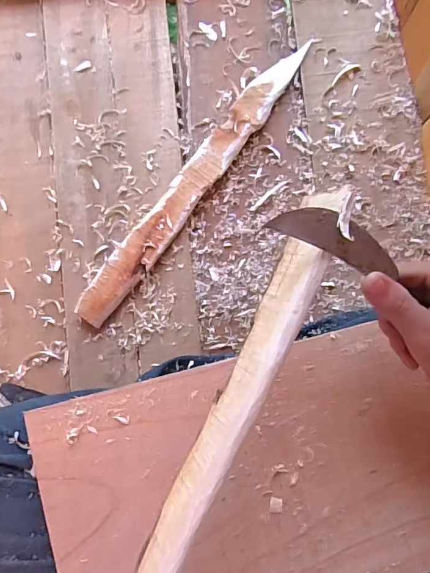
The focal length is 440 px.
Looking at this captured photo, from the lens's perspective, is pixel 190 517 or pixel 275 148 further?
pixel 275 148

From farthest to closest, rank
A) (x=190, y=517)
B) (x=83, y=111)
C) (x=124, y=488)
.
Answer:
(x=83, y=111) → (x=124, y=488) → (x=190, y=517)

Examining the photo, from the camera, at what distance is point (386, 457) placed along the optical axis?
35.6cm

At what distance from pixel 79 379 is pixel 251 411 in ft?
1.30

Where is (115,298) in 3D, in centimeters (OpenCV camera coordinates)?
(-13.1, 1.6, 58.3)

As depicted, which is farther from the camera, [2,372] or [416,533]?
[2,372]

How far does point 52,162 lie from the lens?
63.0cm

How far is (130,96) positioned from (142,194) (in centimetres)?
14.6

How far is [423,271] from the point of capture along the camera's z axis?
0.936 feet

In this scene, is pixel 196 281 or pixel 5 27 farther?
pixel 5 27

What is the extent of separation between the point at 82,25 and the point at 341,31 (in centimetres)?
37.7

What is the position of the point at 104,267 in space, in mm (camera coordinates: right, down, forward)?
(-145, -24, 583)

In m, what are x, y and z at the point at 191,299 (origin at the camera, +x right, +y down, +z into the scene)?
(-0.031, 0.019, 0.594)

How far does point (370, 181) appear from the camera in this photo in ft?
2.02

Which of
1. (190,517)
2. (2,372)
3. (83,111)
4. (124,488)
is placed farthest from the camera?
(83,111)

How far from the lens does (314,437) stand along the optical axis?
0.35 metres

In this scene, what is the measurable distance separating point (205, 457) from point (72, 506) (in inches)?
5.68

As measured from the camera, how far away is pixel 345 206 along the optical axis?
0.25 metres

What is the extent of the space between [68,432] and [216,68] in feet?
1.79

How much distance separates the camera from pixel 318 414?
13.98 inches

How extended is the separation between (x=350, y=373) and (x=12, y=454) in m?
0.28

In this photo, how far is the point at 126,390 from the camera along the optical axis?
0.34 m

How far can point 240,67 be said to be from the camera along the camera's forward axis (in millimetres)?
652
